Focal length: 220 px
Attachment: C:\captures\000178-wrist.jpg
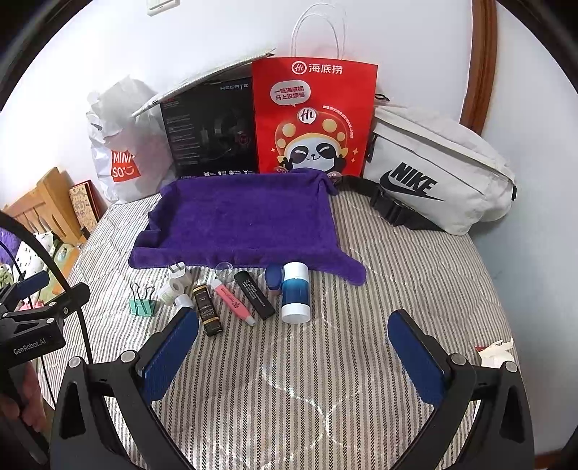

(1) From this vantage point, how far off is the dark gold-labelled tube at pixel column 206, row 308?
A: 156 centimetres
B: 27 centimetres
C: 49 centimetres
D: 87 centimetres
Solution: B
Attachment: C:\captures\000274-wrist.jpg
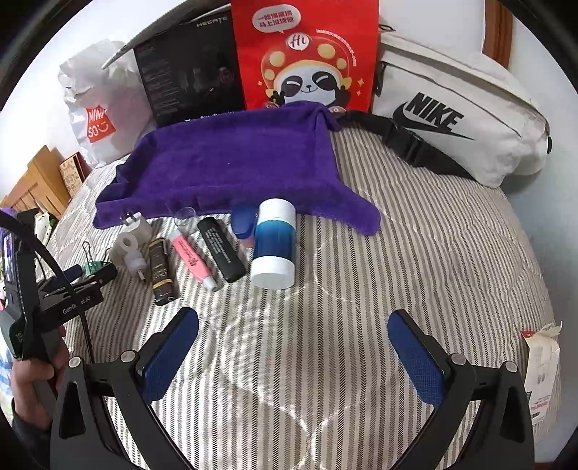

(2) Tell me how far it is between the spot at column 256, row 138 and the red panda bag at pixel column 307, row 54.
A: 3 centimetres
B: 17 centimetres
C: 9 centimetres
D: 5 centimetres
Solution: B
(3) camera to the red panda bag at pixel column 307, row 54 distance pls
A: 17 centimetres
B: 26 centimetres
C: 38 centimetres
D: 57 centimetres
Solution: B
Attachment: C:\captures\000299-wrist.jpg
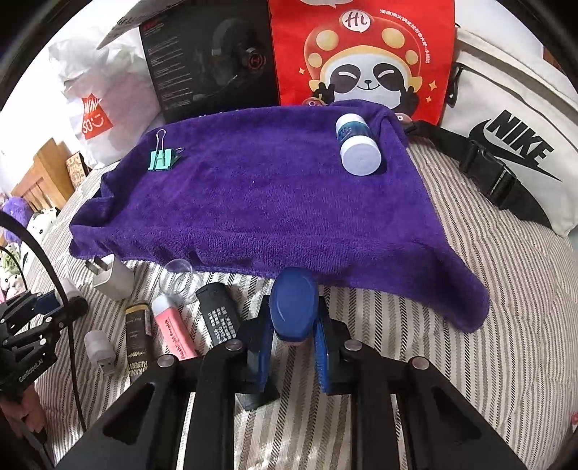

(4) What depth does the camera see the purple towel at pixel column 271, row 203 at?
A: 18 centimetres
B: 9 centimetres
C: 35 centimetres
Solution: A
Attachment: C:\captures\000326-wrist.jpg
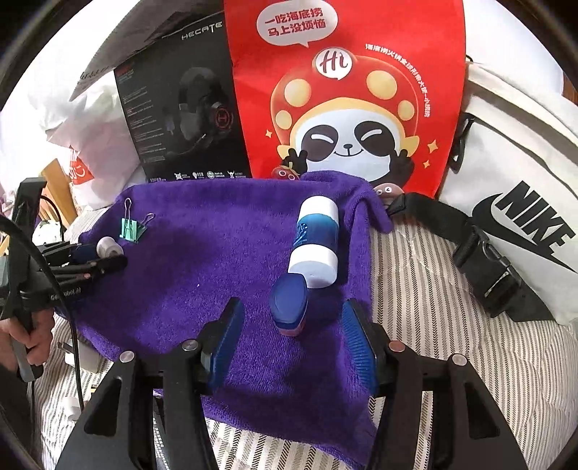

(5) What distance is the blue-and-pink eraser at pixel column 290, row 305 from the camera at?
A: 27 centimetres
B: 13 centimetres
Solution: B
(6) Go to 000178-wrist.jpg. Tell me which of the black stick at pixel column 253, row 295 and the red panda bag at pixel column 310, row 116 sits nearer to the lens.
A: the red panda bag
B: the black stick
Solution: B
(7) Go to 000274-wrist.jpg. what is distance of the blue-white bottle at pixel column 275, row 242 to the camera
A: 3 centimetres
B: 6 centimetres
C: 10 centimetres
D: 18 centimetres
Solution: D
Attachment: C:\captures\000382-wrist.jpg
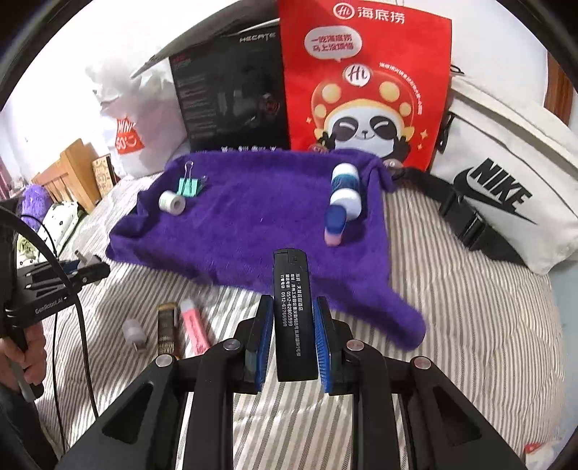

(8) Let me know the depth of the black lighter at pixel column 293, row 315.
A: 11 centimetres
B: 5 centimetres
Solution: A
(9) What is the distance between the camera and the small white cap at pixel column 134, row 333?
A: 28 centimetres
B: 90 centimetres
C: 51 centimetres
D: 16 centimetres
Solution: D
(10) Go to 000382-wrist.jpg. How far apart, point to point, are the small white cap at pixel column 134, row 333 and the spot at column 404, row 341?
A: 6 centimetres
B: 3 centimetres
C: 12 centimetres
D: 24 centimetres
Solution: D
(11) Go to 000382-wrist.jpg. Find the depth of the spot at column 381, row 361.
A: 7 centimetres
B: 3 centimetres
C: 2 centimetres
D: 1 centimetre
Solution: A
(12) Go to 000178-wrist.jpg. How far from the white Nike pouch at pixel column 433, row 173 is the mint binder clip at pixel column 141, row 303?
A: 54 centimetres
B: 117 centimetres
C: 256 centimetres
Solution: A
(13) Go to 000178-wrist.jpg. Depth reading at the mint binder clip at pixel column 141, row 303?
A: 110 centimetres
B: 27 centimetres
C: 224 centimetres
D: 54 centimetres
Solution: B
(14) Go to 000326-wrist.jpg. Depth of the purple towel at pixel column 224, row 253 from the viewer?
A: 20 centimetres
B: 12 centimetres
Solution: A
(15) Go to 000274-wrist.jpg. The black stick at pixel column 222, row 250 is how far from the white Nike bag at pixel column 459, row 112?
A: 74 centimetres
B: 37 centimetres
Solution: B
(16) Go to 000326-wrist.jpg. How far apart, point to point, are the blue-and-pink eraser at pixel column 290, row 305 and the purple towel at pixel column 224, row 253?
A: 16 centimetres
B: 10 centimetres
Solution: B
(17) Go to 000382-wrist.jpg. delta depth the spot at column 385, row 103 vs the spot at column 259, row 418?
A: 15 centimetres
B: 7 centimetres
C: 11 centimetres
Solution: C
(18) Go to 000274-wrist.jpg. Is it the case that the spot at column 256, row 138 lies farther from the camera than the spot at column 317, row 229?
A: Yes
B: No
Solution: A
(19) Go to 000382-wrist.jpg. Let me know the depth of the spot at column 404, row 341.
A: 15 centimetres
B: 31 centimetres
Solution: A
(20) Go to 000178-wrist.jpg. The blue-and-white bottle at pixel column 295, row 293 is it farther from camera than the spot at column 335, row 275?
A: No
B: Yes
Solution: A
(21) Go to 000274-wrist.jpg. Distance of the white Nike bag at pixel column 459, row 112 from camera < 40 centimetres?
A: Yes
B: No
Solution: A
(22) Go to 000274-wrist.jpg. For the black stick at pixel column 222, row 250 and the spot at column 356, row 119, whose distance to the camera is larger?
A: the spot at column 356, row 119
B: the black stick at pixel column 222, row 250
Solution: A
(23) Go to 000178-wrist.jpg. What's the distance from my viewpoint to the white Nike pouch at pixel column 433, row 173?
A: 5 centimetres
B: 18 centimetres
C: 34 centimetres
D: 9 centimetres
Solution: C
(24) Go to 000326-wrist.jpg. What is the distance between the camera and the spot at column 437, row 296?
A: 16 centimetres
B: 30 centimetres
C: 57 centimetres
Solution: A
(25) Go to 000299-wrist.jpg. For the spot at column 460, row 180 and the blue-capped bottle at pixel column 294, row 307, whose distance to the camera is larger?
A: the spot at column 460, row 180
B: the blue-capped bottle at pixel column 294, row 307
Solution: A
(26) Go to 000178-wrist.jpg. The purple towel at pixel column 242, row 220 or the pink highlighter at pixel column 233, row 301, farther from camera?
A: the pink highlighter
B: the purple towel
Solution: B
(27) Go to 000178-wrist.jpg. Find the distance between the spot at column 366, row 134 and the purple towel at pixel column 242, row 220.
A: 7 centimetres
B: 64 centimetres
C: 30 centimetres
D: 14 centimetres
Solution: C
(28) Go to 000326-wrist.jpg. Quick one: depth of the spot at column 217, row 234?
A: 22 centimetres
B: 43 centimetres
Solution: A
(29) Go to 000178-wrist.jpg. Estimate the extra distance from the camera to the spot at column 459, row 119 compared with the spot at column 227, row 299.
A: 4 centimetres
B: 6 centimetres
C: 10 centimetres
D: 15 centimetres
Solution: D
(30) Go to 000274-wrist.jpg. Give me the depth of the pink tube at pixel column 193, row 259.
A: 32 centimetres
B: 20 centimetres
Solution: B
